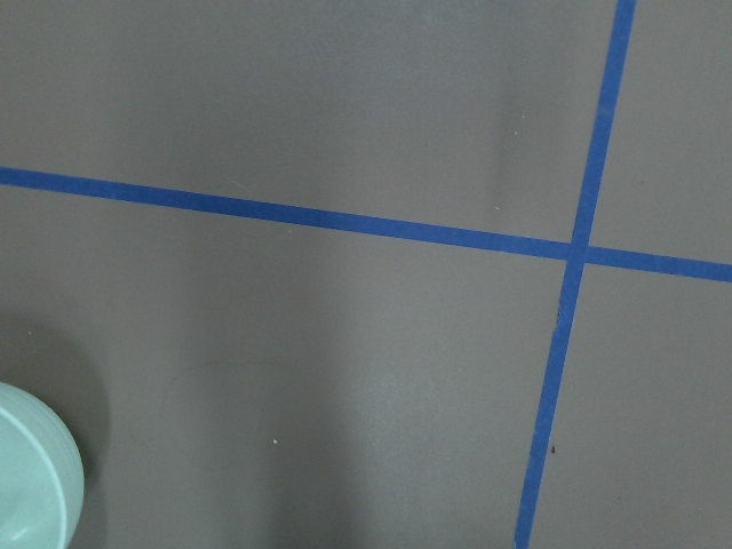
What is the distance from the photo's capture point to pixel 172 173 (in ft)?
0.981

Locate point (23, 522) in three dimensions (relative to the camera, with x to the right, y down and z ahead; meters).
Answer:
(-0.207, 0.151, 0.317)

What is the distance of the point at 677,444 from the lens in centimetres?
31.6

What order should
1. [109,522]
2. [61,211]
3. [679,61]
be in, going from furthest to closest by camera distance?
[109,522] → [61,211] → [679,61]

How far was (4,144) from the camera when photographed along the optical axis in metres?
0.299

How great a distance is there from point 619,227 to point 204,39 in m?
0.253

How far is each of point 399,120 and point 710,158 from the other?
17.3cm

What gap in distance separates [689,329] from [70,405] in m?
0.371

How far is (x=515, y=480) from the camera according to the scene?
1.056 ft

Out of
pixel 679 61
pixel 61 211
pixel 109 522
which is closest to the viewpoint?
pixel 679 61

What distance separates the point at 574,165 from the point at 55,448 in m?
0.318

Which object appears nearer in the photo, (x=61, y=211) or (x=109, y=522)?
(x=61, y=211)

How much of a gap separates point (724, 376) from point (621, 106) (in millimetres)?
169

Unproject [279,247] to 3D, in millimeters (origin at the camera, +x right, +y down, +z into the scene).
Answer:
(-50, -14, 304)

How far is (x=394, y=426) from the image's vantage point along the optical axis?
318 mm

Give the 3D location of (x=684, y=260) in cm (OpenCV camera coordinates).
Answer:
(18.1, -0.7, 29.9)

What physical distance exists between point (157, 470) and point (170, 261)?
0.433 ft

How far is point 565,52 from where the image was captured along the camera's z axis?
0.284m

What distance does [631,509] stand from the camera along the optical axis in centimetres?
32.3

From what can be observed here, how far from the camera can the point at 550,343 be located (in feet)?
1.012

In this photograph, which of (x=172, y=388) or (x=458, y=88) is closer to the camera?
(x=458, y=88)

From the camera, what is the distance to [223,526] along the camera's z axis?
331 millimetres

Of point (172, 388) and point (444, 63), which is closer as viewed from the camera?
point (444, 63)
